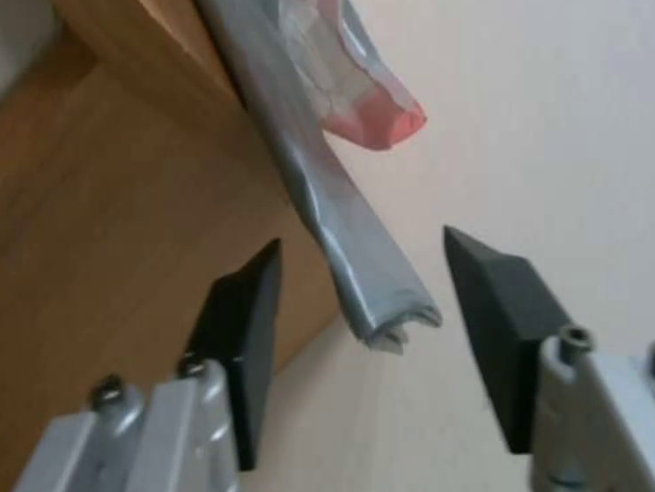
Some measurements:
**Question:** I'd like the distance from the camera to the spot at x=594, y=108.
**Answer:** 34.7 cm.

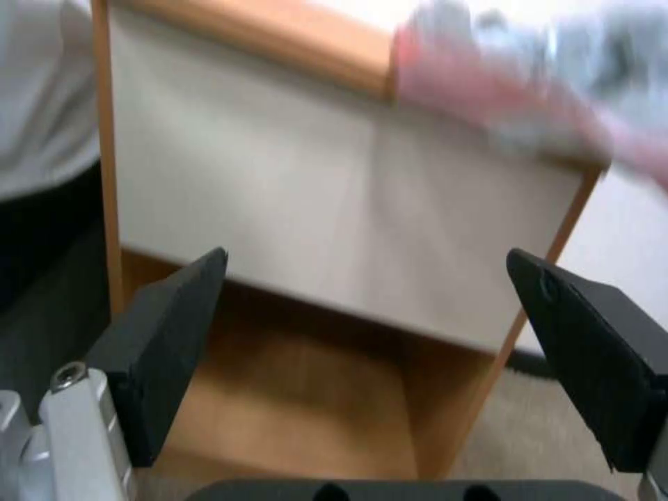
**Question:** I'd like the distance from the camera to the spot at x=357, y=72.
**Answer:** 22.3 cm.

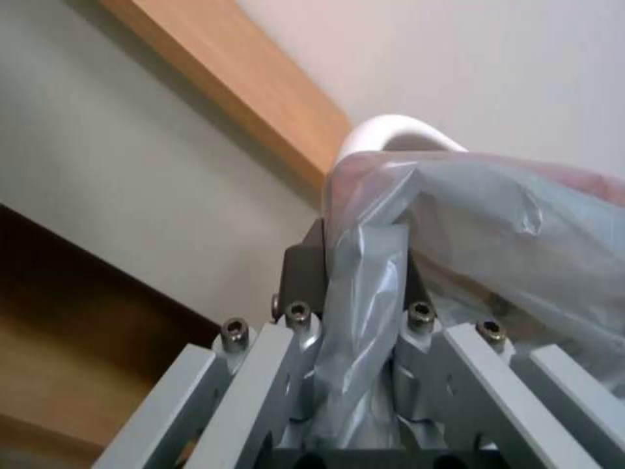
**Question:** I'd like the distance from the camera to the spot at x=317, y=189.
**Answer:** 25.3 cm.

